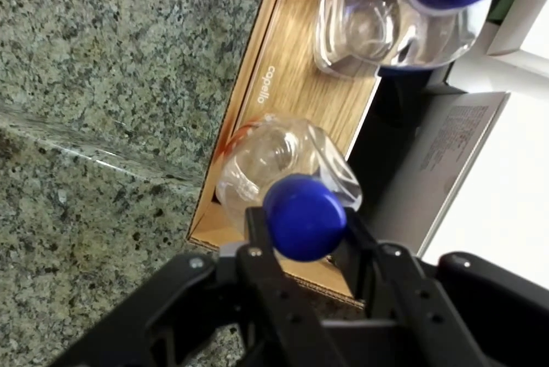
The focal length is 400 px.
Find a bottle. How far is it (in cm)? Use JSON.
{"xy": [411, 34], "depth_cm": 18.7}
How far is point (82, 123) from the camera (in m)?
0.506
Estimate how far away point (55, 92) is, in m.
0.500
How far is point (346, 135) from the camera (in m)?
0.319
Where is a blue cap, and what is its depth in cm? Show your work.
Location: (305, 212)
Endpoints: (291, 174), (319, 258)
Size in pixels = √((319 - 291)² + (258 - 174)²) = 89 px
Actual size ≈ 3.5 cm
Distance from the camera = focal length × actual size / size in pixels = 400 × 3.5 / 89 = 15.7 cm
